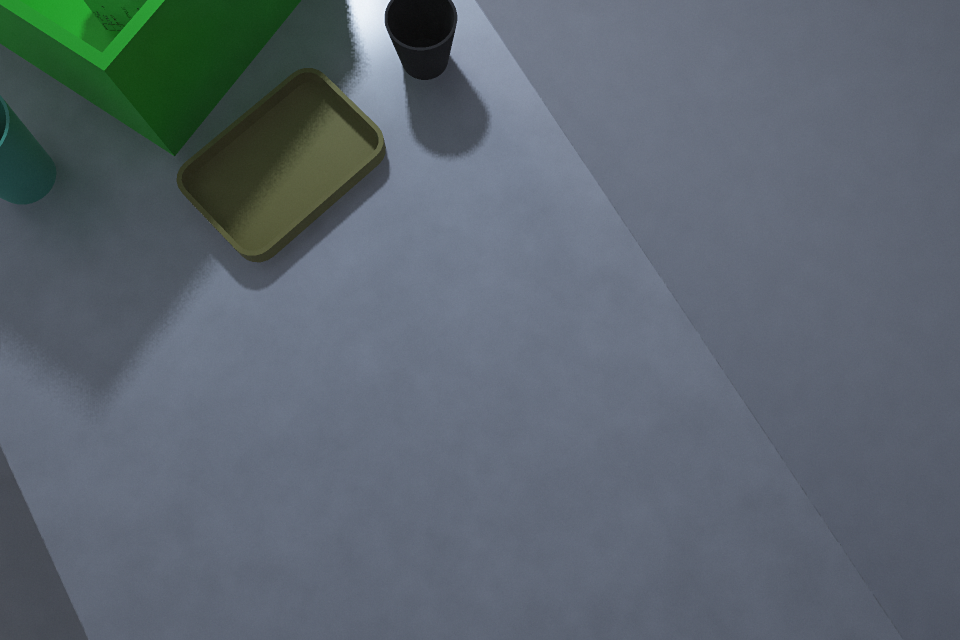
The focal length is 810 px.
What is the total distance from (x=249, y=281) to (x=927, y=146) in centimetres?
171.6

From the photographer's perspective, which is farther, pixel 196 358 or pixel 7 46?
pixel 7 46

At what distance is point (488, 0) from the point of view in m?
1.978

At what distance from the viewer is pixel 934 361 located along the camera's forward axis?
177.9 centimetres

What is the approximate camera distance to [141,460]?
782 millimetres

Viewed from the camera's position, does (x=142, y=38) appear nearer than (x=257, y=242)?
Yes

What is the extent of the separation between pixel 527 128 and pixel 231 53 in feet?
1.046

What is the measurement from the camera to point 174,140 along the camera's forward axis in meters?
0.840

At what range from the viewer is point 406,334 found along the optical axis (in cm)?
81.4

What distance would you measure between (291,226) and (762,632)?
0.597 metres

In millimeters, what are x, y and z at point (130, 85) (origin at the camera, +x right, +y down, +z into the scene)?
(-316, -212, 731)

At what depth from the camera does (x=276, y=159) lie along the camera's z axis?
85.4cm

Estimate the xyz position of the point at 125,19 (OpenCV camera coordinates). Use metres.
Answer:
(-0.378, -0.321, 0.864)

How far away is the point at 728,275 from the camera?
5.972ft

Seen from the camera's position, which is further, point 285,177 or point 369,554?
point 285,177

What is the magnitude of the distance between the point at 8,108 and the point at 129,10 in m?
0.178

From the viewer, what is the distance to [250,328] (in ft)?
2.670
